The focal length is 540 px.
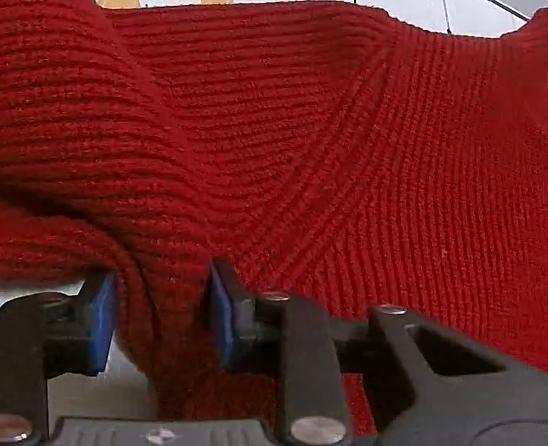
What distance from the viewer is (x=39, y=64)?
125 mm

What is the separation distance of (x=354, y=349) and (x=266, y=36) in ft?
0.42

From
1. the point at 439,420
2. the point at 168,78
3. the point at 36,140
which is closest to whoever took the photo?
the point at 439,420

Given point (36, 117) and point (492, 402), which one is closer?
point (492, 402)

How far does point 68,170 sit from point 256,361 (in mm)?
65

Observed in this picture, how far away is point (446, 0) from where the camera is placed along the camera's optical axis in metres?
0.28

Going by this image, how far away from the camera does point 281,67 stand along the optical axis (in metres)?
0.19

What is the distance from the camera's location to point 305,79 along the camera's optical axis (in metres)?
0.19

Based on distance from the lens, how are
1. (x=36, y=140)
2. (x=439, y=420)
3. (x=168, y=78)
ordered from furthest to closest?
(x=168, y=78) > (x=36, y=140) > (x=439, y=420)

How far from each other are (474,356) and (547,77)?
0.22 meters

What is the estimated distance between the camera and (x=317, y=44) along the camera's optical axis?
19.4 cm

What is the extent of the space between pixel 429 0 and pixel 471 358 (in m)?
0.24

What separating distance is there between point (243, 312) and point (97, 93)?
0.07m

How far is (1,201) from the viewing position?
0.13 metres

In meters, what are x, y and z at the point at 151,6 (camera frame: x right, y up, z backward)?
(-0.044, 0.080, -0.183)

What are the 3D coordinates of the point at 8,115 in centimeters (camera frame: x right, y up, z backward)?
(-6.7, 2.7, -12.2)

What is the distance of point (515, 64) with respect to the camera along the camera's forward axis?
0.24 m

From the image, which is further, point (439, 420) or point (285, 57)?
point (285, 57)

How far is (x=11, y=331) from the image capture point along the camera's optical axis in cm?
8.5

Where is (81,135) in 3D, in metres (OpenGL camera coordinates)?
(-0.047, 0.021, -0.125)

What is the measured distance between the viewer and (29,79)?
4.87 inches

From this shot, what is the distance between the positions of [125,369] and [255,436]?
3.47 inches
